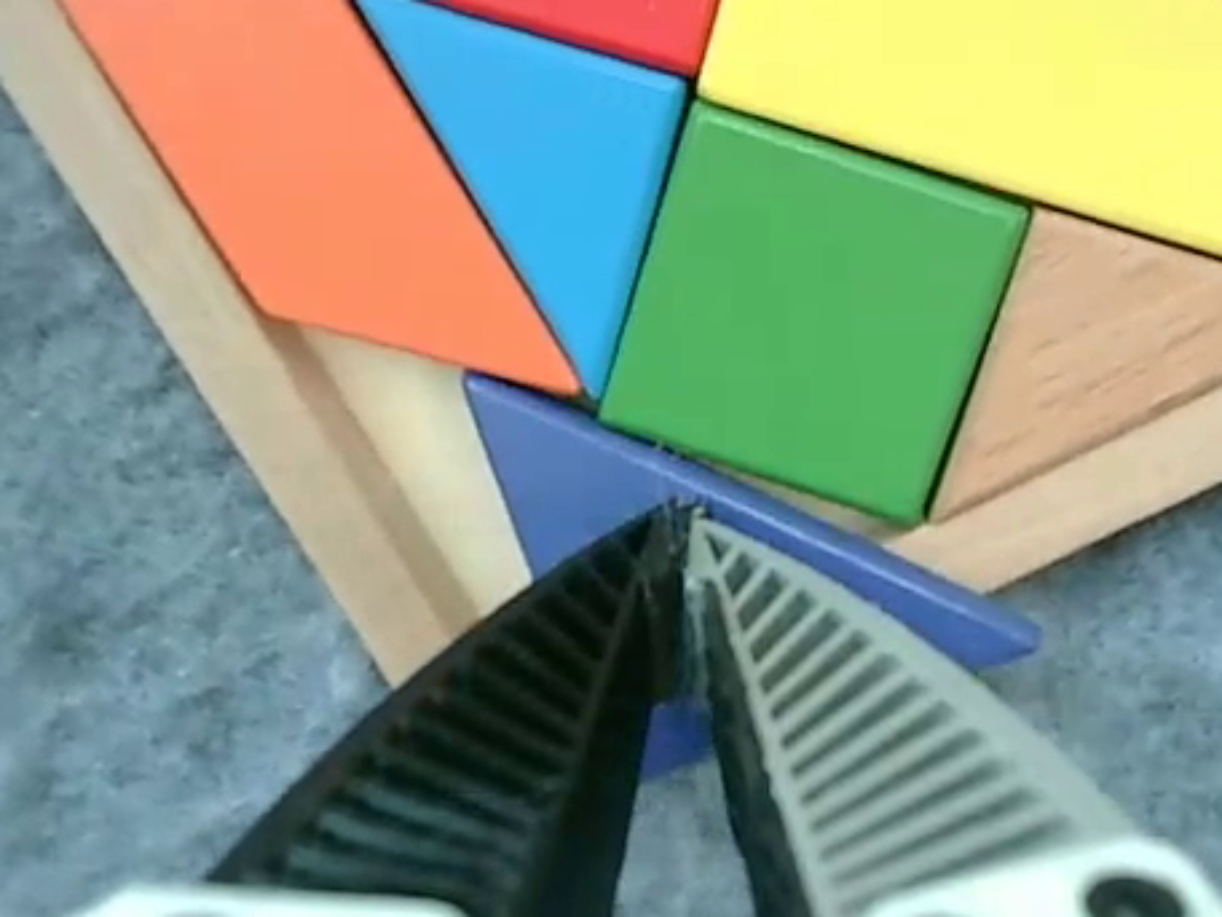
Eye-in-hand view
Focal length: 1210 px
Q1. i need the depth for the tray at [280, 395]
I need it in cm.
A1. 13.0 centimeters

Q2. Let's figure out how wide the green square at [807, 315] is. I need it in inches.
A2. 1.4 inches

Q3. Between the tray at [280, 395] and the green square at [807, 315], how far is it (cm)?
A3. 5.7 centimeters

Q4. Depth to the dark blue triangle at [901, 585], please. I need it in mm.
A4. 127 millimeters

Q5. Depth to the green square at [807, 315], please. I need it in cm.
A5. 12.3 centimeters

